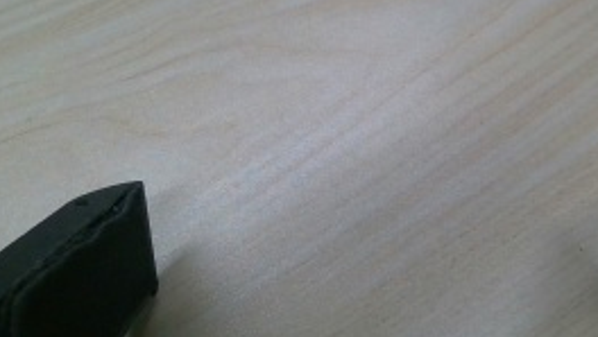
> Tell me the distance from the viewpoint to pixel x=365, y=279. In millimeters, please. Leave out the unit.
96
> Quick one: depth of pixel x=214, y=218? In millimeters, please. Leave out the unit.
105
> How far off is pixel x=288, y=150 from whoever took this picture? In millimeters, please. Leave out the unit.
111
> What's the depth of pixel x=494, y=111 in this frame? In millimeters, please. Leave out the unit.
111
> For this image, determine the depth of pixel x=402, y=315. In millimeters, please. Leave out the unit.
92
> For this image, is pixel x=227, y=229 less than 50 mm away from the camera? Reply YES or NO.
NO
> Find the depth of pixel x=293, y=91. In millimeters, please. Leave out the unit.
118
